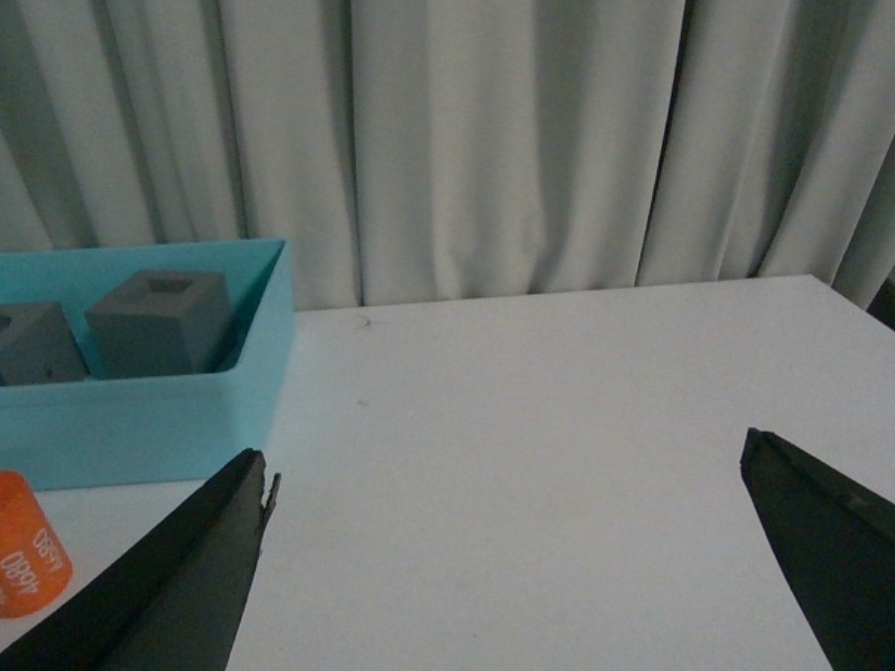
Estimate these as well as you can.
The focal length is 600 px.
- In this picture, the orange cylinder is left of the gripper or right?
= left
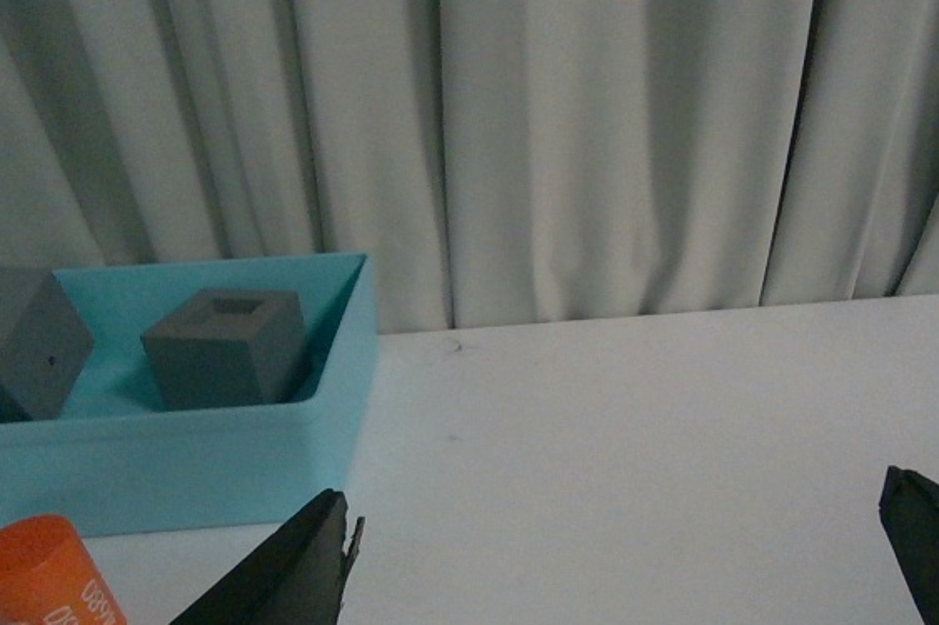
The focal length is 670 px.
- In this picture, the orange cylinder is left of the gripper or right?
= left
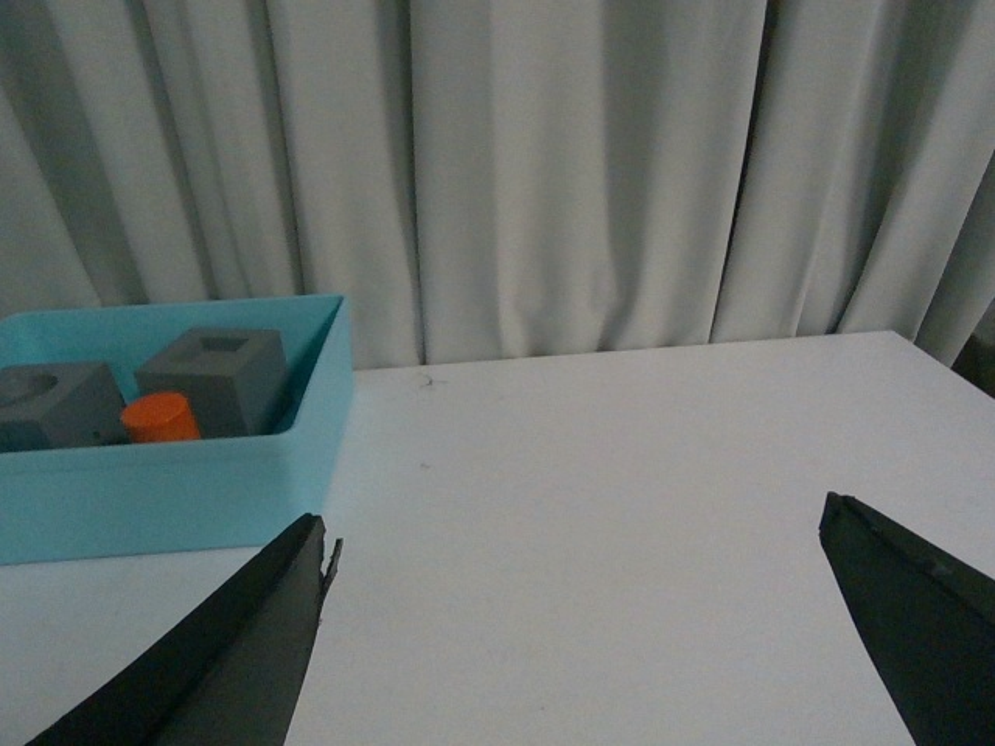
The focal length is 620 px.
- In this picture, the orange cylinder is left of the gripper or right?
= left
